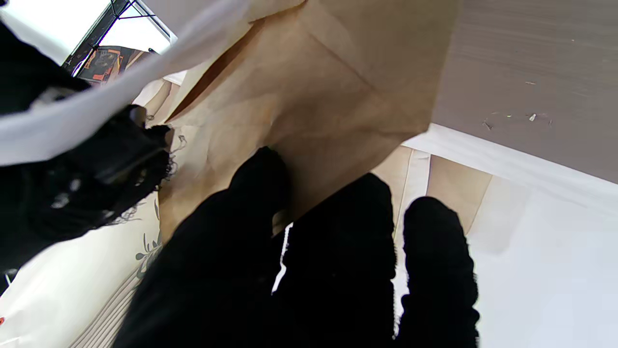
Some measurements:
pixel x=506, y=285 camera distance (m): 0.345
camera range to pixel x=15, y=311 (m): 0.753
pixel x=460, y=213 camera distance (m): 0.400
depth reading for pixel x=98, y=301 (m): 0.653
pixel x=153, y=94 depth (from camera) (m): 0.983
pixel x=501, y=189 distance to camera (m): 0.399
measured depth of pixel x=450, y=67 (m): 0.345
measured distance pixel x=450, y=67 to pixel x=501, y=189 (m): 0.203
